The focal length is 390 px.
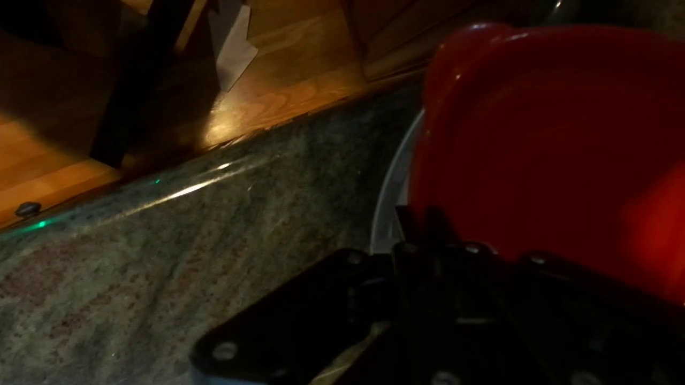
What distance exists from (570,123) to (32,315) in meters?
0.345

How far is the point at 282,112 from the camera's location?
3.771 feet

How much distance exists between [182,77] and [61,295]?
0.959m

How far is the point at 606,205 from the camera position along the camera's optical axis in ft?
0.667

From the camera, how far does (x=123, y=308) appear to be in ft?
0.873

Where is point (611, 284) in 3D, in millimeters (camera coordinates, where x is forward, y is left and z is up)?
(109, -74, -25)

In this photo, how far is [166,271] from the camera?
265 mm

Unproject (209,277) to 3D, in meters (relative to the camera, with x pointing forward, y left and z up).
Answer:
(0.270, 0.094, -0.057)

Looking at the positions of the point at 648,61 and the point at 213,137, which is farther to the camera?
the point at 213,137

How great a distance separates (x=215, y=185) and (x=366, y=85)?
898 mm

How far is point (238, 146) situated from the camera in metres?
0.263

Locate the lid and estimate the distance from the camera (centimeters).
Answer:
(545, 160), 20.2 centimeters

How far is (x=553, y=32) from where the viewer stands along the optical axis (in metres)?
0.184

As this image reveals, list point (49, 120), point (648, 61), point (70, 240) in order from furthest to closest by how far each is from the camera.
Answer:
point (49, 120)
point (70, 240)
point (648, 61)

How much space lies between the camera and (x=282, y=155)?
26.1 centimetres

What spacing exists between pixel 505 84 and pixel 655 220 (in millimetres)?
105

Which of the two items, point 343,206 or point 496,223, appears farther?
point 343,206

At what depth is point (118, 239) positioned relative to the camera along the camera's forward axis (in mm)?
256
